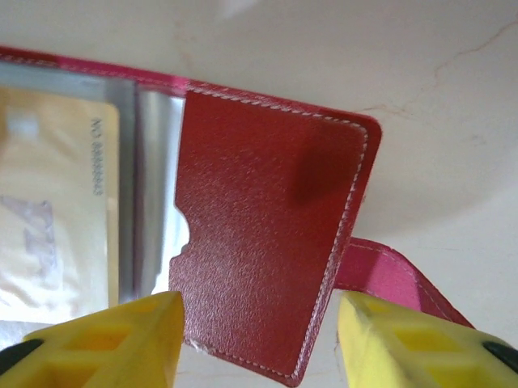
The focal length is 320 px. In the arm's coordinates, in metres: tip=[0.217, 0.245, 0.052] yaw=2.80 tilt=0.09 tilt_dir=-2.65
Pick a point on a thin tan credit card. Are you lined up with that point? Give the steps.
Thin tan credit card: pixel (58, 139)
Going straight down, the gripper lands at: (258, 261)
Offset right in the image: about -0.061 m
Offset up in the image: about 0.045 m
Image right, in the arm's axes = (cos(yaw), sin(yaw)) = (cos(2.80), sin(2.80)) = (-0.942, 0.335)
Image up, in the arm's axes = (-sin(yaw), cos(yaw)) = (-0.335, -0.942)
Move = offset right * image right + offset up * image up = -0.061 * (-0.942, 0.335) + 0.045 * (-0.335, -0.942) = (0.042, -0.063) m
New position = tip + move = (0.217, 0.245) + (0.042, -0.063) = (0.259, 0.182) m
Length of the move = sqrt(0.042^2 + (-0.063)^2) = 0.076 m
Lined up (within 0.02 m)? 0.076 >= 0.02, so no
